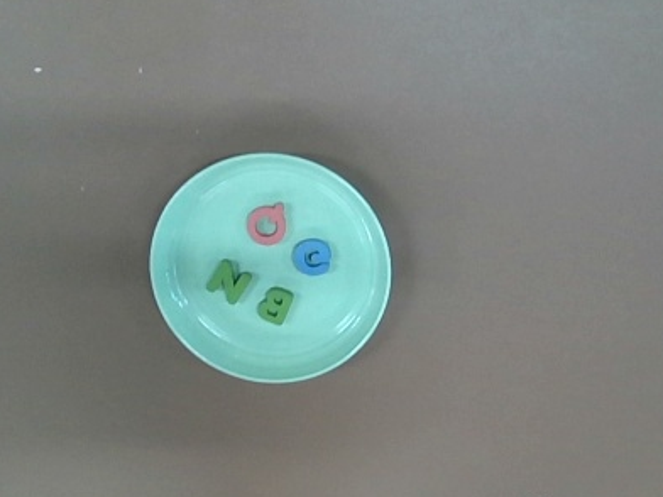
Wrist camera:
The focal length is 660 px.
the pale green plate at column 335, row 311 width, estimated:
19.7 centimeters
measured depth of the pale green plate at column 335, row 311:
57.1 centimeters
